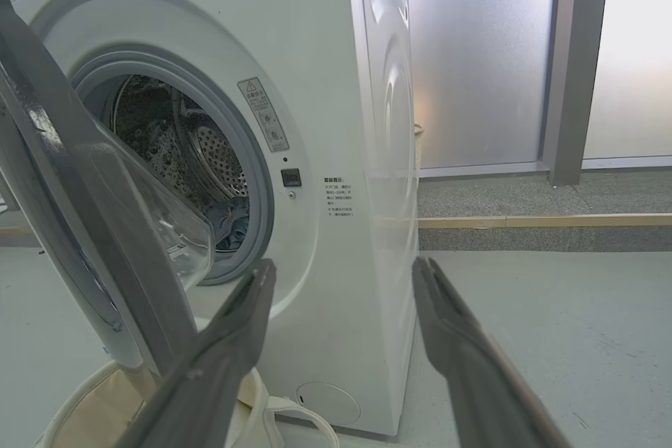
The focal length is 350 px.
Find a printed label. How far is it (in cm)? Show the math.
Location: (252, 88)
Endpoints: (247, 80), (282, 149)
Size in pixels = sqrt((282 - 247)^2 + (149 - 80)^2) = 77 px
True size: about 8.4 cm
Distance from the camera = focal length * true size / size in pixels = 350 * 8.4 / 77 = 38.2 cm
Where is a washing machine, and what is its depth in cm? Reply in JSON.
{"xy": [236, 62], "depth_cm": 38.0}
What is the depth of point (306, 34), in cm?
33.5
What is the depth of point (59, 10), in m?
0.396
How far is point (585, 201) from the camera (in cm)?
103.1
